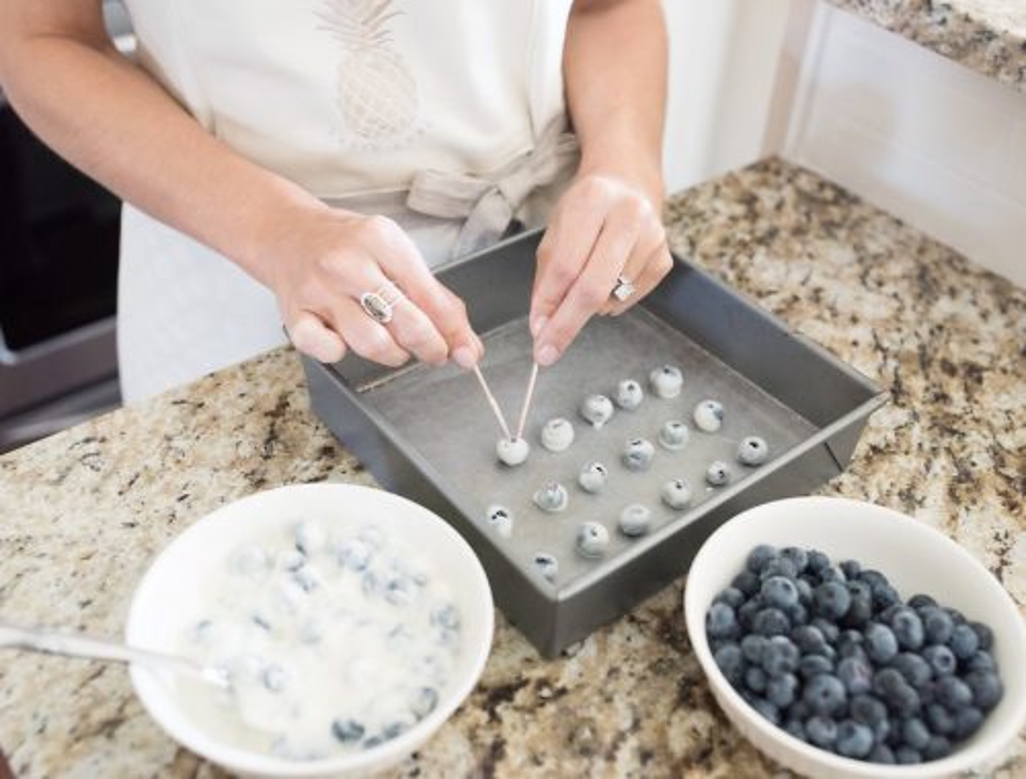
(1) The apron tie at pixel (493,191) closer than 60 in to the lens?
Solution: yes
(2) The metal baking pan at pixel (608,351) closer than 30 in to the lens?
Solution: no
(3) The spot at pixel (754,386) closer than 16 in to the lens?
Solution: no
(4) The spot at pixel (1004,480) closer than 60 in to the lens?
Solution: yes
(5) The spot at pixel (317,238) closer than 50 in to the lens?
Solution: yes
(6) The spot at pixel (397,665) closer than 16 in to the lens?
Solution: no
